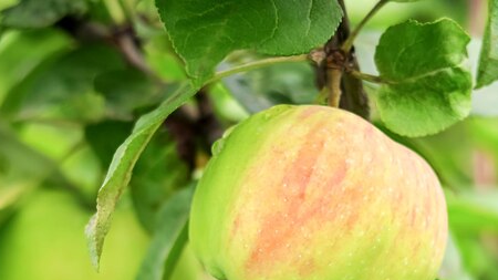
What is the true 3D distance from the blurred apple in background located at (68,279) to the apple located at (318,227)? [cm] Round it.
15 cm
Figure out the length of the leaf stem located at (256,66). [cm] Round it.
3 cm
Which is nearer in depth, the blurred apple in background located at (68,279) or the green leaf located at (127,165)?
The green leaf
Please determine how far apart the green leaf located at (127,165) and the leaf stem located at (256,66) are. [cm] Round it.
6 cm
